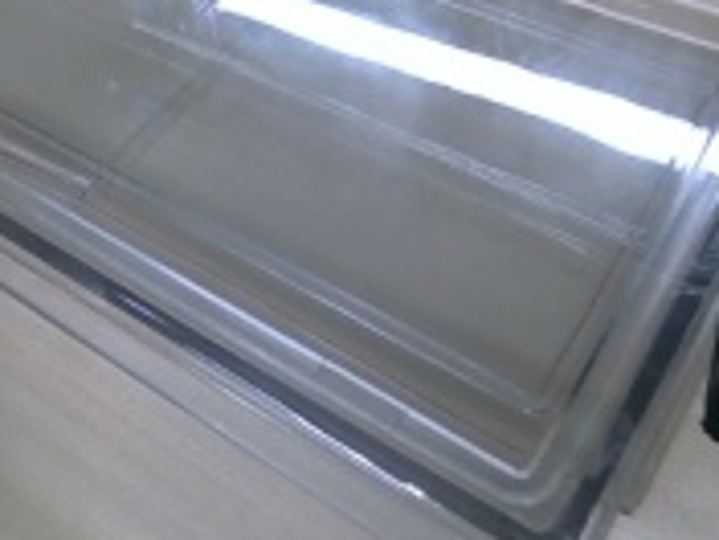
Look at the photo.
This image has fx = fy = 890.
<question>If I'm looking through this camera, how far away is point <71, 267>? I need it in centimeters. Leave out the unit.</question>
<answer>8.9</answer>
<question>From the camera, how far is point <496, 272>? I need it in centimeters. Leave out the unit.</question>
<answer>19.4</answer>
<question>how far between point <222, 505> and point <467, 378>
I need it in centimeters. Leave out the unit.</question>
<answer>5.4</answer>
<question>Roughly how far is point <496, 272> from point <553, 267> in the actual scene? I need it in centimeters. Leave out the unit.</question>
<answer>1.2</answer>
